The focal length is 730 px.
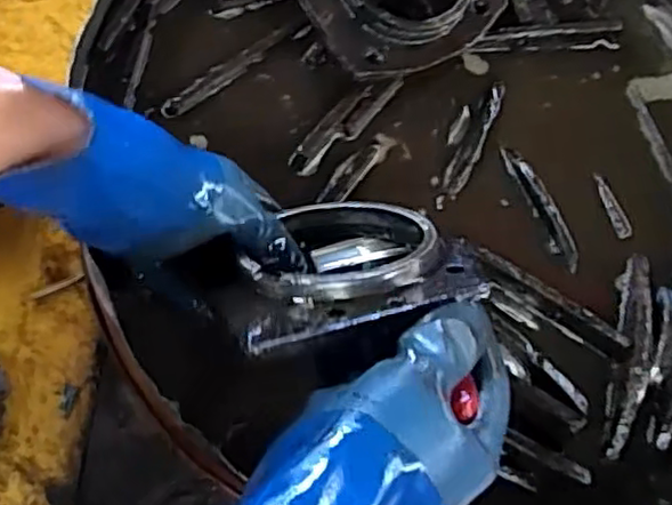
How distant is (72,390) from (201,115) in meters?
0.426

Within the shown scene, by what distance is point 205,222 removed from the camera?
414 millimetres

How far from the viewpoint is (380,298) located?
0.388m

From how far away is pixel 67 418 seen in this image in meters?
0.817

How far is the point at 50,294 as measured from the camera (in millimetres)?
843

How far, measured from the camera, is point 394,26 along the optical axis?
560 mm

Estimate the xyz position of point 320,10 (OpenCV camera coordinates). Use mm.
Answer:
(-14, -190, 557)

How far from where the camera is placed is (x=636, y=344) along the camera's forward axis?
566mm

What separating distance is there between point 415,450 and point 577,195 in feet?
1.164

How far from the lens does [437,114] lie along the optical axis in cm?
60.9

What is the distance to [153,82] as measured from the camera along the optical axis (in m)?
0.541

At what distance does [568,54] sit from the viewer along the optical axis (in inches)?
25.35

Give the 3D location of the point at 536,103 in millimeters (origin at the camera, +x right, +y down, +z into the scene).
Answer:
(159, -126, 623)

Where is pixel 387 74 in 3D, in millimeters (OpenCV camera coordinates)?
(37, -139, 567)

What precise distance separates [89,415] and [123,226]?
0.500 metres
